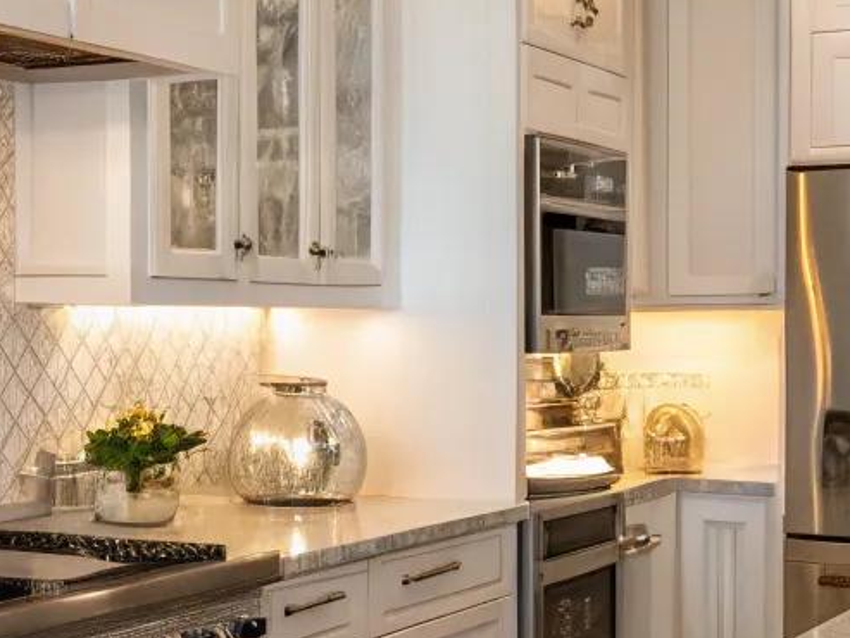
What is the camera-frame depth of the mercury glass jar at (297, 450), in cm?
443.4
